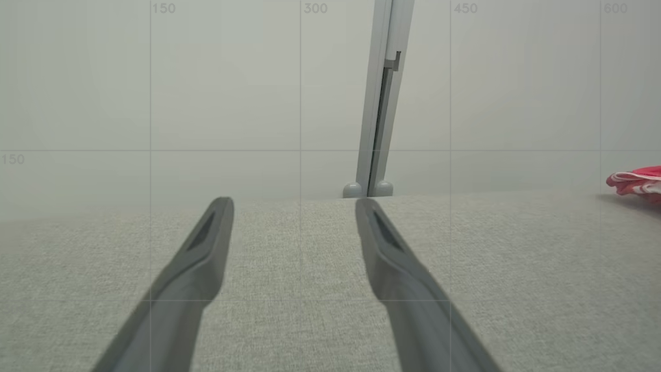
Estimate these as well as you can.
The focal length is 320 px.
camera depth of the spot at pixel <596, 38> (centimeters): 64
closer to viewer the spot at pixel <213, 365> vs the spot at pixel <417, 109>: spot at pixel <213, 365>
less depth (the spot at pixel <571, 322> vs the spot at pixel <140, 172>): spot at pixel <571, 322>
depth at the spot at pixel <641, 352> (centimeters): 20
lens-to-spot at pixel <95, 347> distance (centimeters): 18
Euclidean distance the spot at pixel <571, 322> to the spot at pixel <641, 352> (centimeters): 4
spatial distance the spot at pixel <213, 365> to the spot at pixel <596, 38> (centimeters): 84
